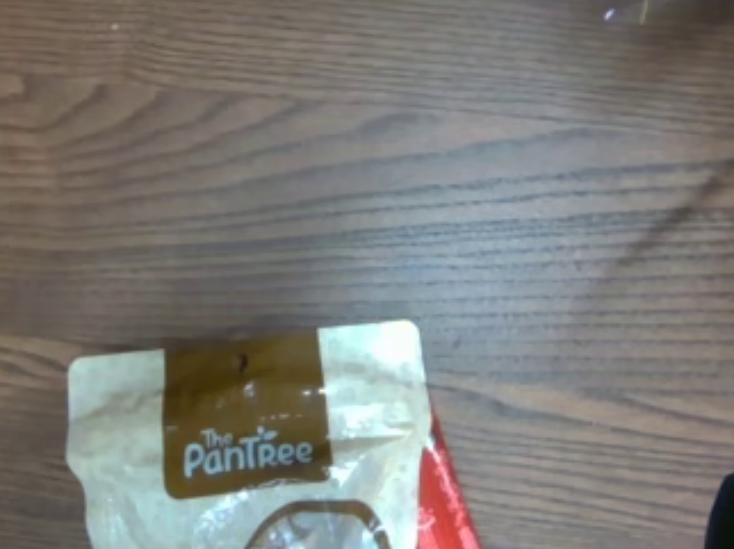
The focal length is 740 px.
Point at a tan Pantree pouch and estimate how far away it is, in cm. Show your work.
Pixel: (247, 438)
Edges: (85, 492), (416, 492)
Size in the image = 416 - 85 = 331 px
Real size ≈ 14.2 cm
Depth = focal length * real size / size in the image = 740 * 14.2 / 331 = 31.7 cm
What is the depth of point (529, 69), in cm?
34.6
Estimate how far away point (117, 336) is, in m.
0.338
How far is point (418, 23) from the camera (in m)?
0.350
